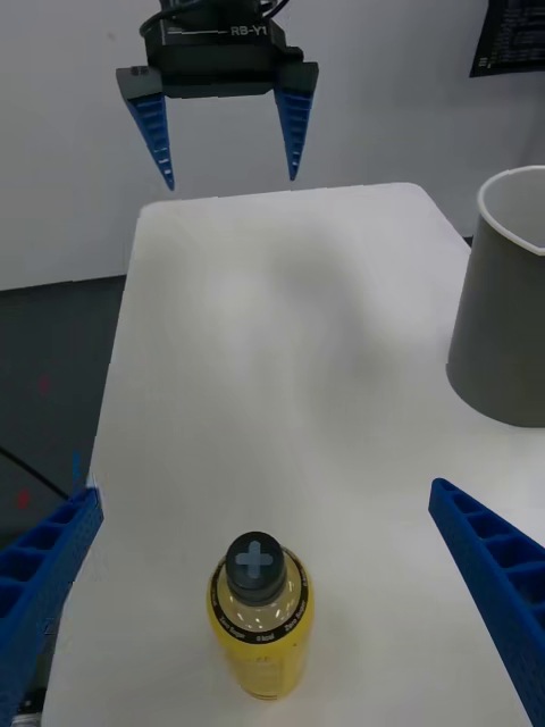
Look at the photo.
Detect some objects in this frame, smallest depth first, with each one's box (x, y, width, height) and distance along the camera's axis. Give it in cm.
1. yellow bottle: [207, 532, 106, 168]; 21.7 cm
2. gray plastic cup: [447, 166, 98, 261]; 47.0 cm

